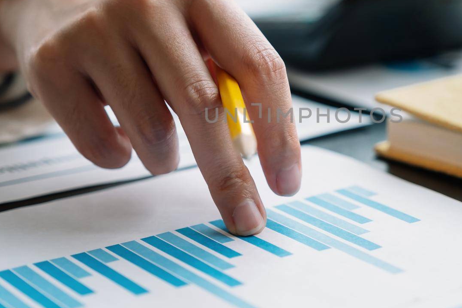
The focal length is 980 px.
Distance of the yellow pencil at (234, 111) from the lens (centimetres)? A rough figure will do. 32 centimetres
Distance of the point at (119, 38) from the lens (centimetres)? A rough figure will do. 34 centimetres
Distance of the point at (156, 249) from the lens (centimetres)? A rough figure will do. 31 centimetres
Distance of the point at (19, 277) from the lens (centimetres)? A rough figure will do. 29 centimetres
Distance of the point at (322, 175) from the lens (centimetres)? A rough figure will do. 36 centimetres
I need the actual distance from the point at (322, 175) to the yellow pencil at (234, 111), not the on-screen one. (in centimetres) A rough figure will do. 5 centimetres
